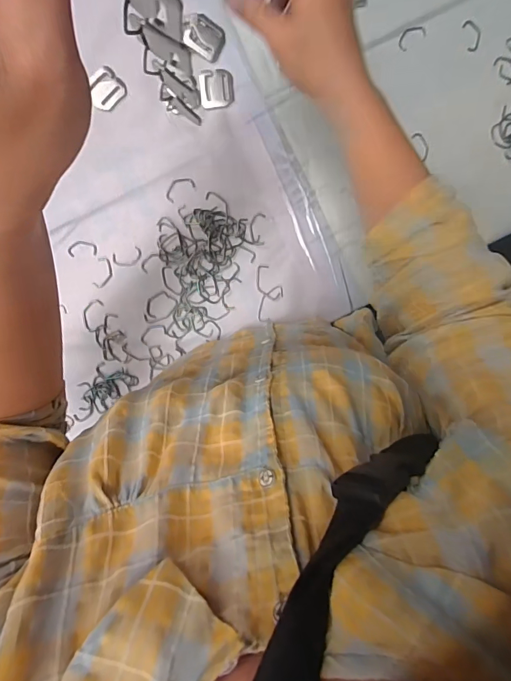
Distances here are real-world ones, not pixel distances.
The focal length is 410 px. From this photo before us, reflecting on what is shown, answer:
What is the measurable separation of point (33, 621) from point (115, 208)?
394 millimetres

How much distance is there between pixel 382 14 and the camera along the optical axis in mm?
456

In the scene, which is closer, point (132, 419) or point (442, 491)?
point (442, 491)

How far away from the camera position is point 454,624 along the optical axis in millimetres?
159

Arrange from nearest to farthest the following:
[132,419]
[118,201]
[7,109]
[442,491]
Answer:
1. [7,109]
2. [442,491]
3. [132,419]
4. [118,201]

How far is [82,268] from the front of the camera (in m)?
0.461

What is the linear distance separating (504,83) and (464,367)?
398 mm

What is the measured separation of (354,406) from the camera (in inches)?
10.74

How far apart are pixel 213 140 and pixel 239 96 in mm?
55

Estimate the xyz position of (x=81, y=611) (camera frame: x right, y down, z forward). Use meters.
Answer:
(-0.076, 0.119, 0.181)

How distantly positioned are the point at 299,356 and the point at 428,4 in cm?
43.9

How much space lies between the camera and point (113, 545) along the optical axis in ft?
0.668

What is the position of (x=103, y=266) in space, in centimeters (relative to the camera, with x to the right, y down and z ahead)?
(-17.0, -8.3, 46.3)

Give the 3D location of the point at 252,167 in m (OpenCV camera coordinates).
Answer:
(-0.003, -0.195, 0.463)

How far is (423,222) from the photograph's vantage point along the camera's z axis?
1.000 ft

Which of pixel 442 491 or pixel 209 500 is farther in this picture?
pixel 209 500

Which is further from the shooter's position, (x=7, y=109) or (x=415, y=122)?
(x=415, y=122)

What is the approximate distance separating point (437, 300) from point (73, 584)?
29.4 cm

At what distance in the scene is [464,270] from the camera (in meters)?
0.304

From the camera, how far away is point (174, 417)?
10.79 inches

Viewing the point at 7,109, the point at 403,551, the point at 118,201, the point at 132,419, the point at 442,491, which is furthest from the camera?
the point at 118,201

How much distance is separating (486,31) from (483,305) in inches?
14.80

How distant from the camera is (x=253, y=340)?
0.393 metres
